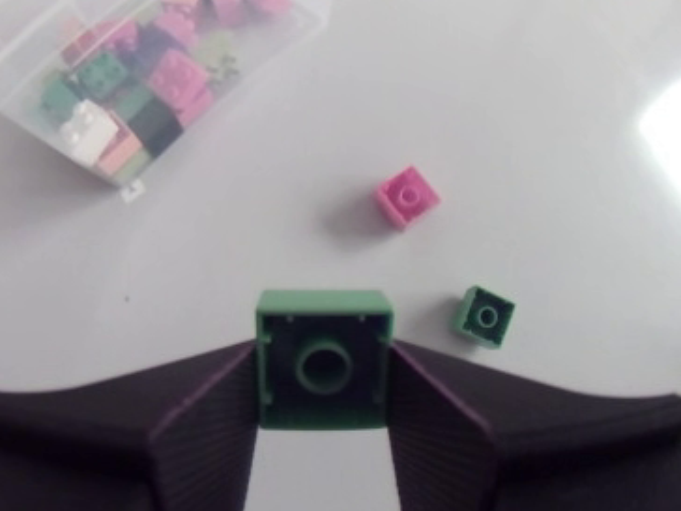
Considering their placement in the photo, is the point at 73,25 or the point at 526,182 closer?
the point at 73,25

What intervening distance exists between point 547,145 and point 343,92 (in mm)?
173

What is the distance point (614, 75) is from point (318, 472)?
1.462 feet

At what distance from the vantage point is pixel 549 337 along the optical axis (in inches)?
10.90

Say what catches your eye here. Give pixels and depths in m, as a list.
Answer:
- red brick (406, 195): 0.280 m
- green duplo brick (326, 362): 0.100 m

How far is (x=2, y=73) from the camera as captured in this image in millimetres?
118

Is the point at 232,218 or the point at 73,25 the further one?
the point at 232,218

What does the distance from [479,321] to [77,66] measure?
0.268m

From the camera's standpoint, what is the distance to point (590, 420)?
0.046 m

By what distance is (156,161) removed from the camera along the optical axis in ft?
0.966

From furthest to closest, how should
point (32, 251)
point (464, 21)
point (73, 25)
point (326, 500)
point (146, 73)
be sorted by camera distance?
point (464, 21), point (32, 251), point (326, 500), point (146, 73), point (73, 25)

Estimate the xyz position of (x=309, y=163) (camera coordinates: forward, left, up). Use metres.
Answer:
(0.299, 0.022, 0.066)

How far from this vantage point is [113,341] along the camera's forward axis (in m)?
0.262

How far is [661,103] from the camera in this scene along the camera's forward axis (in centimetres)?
33.8

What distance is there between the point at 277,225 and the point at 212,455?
230mm

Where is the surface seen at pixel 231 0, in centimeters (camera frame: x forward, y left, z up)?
(21.2, 6.4, 15.0)

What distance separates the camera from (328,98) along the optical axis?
12.33 inches

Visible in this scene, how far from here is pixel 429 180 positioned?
300mm
